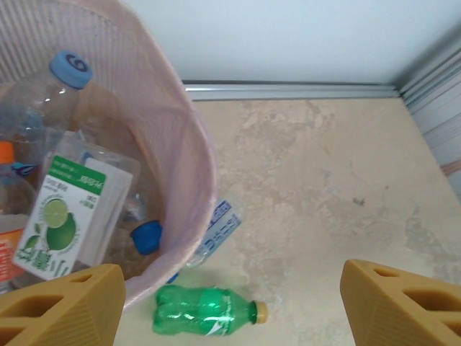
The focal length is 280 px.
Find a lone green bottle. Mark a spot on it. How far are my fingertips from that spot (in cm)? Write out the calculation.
Where the fingertips would meet: at (230, 273), depth ≈ 9.4 cm
Lone green bottle: at (203, 312), depth ≈ 36.6 cm
Forward = object depth - fingertip depth = 36.6 - 9.4 = 27.2 cm
Right of the fingertips ≈ -3.2 cm
Down from the fingertips ≈ 15.1 cm
Distance = sqrt(forward^2 + right^2 + down^2) = sqrt(27.2^2 + (-3.2)^2 + 15.1^2) = 31.3 cm
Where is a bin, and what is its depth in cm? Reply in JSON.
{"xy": [196, 151], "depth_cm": 19.5}
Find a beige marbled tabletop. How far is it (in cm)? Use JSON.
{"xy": [324, 181], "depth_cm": 59.5}
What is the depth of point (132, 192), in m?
0.270
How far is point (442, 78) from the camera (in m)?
0.762
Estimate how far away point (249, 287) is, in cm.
45.4
